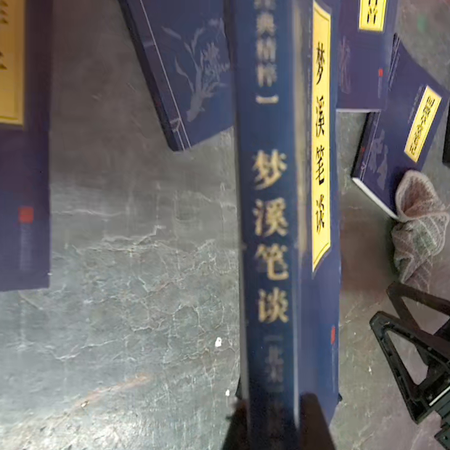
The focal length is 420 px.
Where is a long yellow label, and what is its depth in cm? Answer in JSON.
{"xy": [429, 104], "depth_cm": 56.1}
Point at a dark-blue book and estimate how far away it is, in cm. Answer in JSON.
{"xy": [400, 127], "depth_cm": 52.8}
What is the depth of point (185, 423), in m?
0.315
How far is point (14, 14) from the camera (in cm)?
19.0
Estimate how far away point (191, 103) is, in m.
0.296
